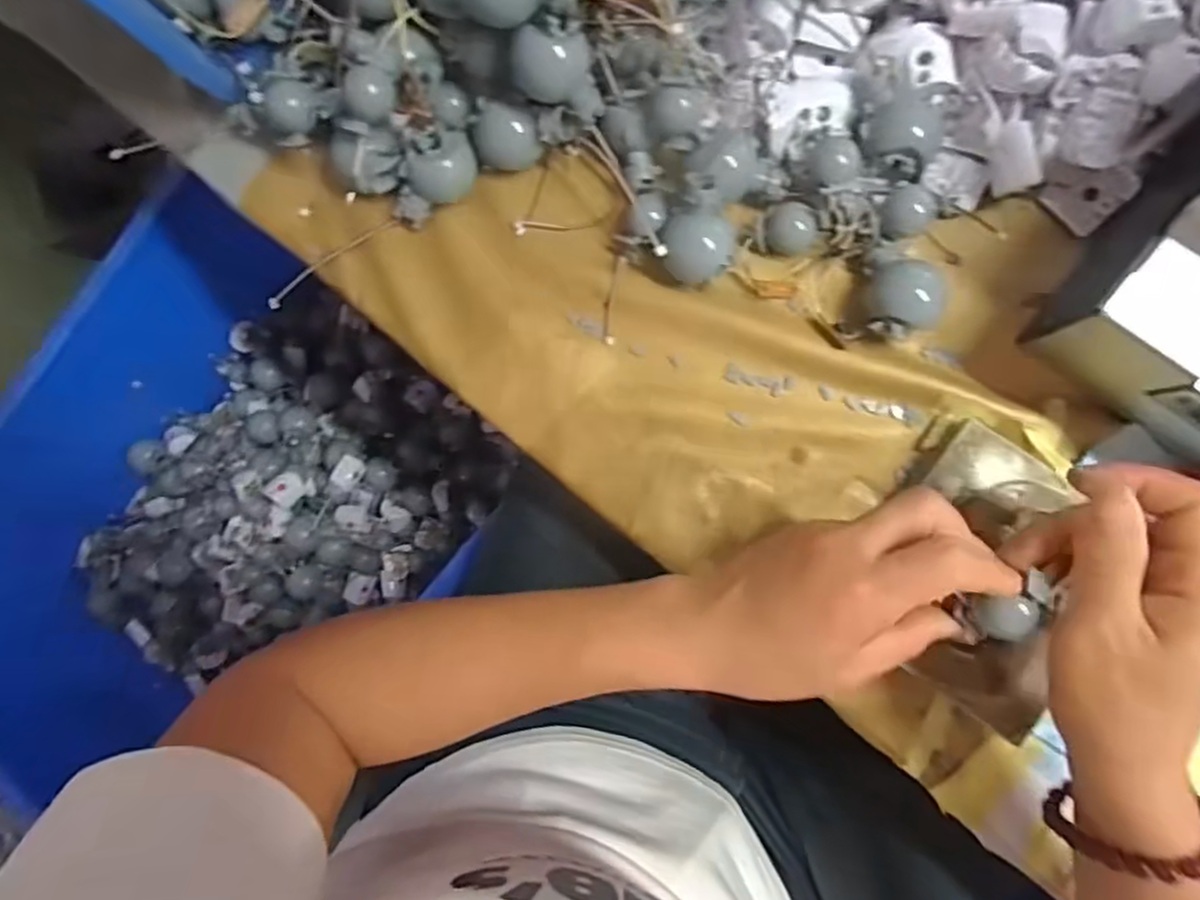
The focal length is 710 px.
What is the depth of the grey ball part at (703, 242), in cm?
35.8
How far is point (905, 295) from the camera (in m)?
0.338
